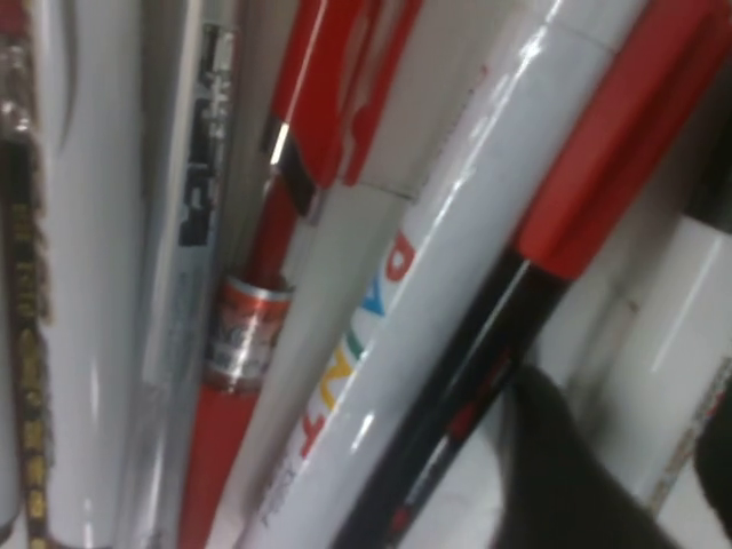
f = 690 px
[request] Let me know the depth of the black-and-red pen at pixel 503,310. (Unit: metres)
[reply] 0.099 m
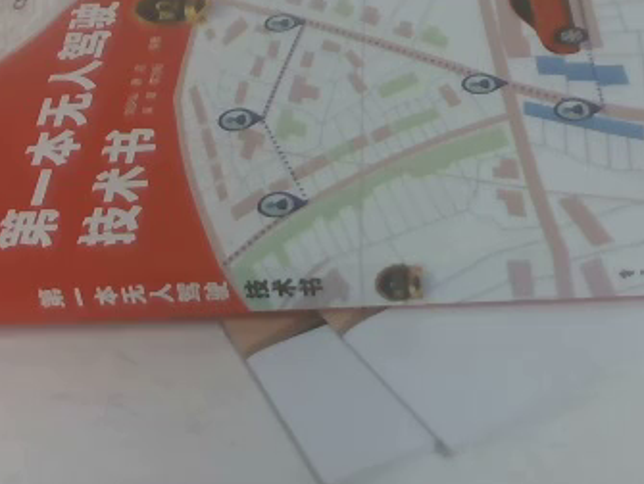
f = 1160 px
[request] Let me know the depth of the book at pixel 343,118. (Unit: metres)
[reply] 0.338 m
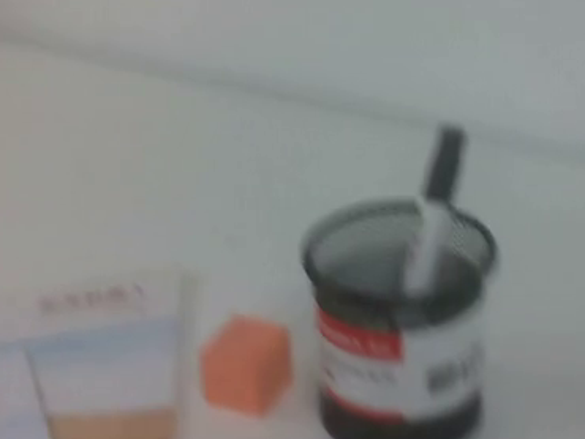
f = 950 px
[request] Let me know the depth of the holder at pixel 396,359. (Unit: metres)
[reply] 0.433 m
